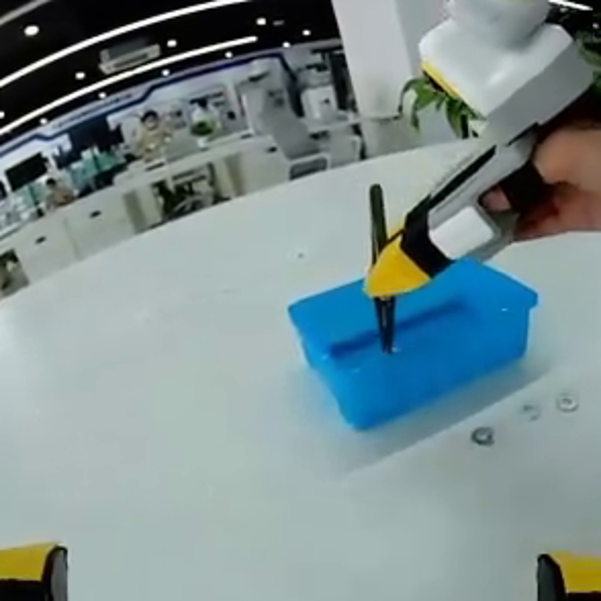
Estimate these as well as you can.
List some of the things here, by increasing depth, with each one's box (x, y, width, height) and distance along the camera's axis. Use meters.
1. blue plastic box: [288, 260, 250, 169]; 0.365 m
2. green potted plant: [401, 76, 79, 63]; 0.660 m
3. white cabinet: [14, 213, 66, 69]; 2.242 m
4. white cabinet: [59, 190, 78, 70]; 2.327 m
5. office chair: [256, 104, 75, 76]; 2.332 m
6. white cabinet: [239, 143, 49, 51]; 2.579 m
7. computer monitor: [4, 153, 45, 37]; 4.035 m
8. computer monitor: [70, 117, 53, 34]; 4.523 m
9. office chair: [153, 170, 66, 51]; 4.586 m

